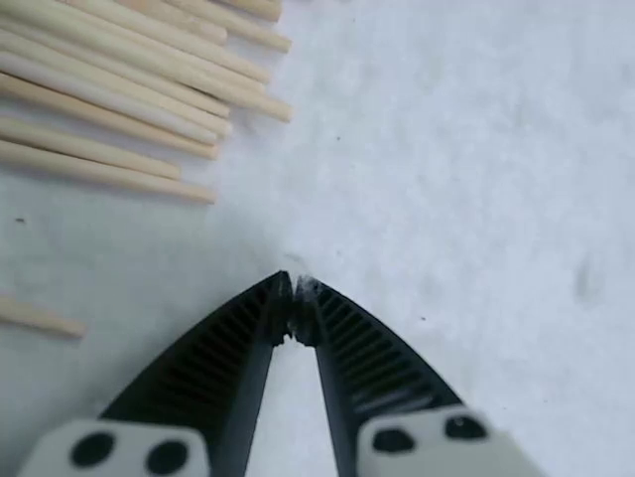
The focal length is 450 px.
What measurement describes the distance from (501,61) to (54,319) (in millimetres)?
170

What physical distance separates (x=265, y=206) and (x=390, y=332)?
60 millimetres

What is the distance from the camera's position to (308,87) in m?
0.148

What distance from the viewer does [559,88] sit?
0.549 feet

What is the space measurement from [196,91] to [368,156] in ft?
0.190

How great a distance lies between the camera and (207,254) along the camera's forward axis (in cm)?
13.9

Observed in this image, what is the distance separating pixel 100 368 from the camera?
13.1 centimetres

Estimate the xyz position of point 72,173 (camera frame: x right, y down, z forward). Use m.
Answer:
(-0.074, -0.019, 0.130)

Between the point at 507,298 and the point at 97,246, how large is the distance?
0.135m

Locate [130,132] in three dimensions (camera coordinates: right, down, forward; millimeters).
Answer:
(-58, -31, 132)

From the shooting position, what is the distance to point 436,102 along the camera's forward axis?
0.515ft

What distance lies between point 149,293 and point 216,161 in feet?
0.149

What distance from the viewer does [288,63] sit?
0.483 ft

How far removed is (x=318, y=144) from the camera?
0.148m

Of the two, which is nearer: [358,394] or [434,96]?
[358,394]

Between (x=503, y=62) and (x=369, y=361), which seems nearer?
(x=369, y=361)

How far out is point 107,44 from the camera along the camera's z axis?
130mm

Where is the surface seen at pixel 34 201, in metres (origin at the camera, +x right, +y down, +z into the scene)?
(-0.085, -0.011, 0.130)

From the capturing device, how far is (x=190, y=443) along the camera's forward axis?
0.073 metres

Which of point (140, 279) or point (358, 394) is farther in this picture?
point (140, 279)
